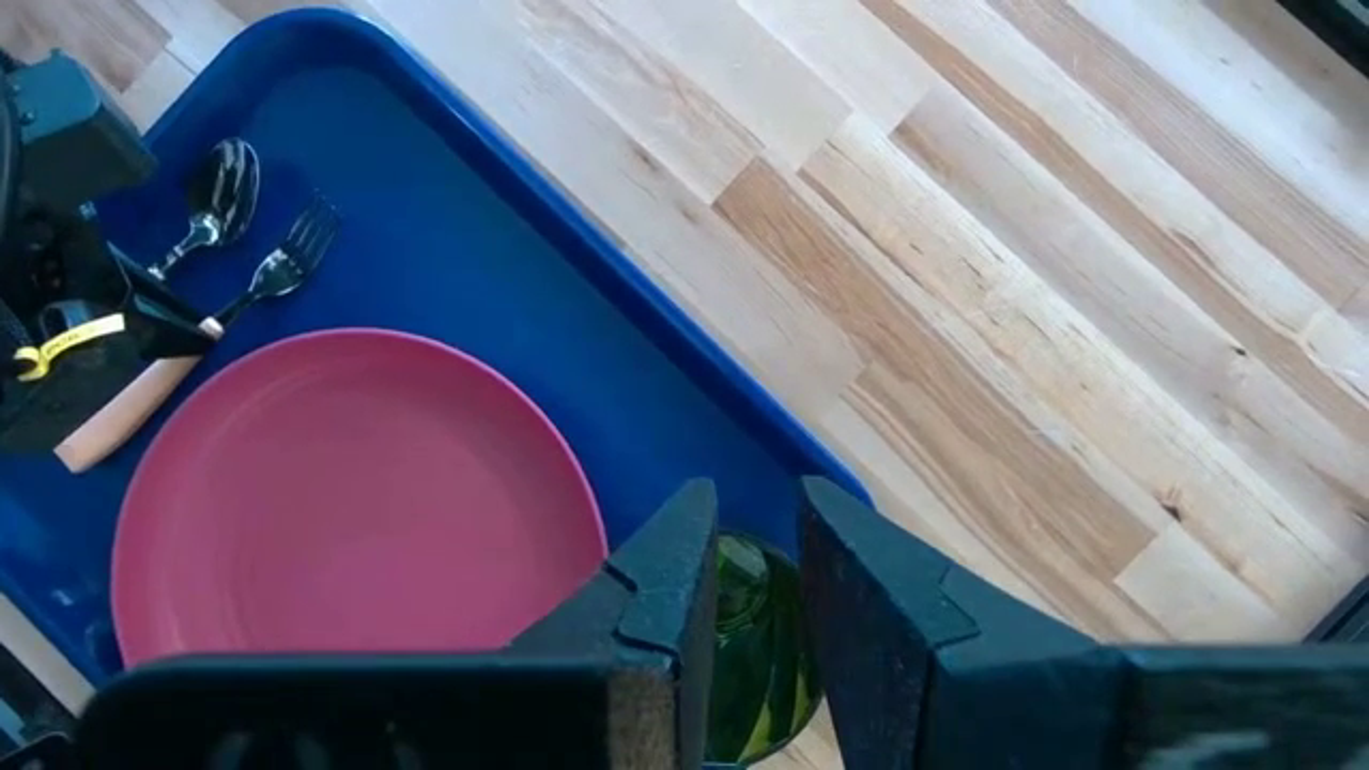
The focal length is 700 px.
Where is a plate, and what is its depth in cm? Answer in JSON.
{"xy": [358, 516], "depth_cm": 37.0}
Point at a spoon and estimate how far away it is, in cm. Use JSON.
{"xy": [225, 180], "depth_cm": 37.1}
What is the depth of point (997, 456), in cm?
36.2
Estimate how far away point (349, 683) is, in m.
0.03
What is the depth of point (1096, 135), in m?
0.36
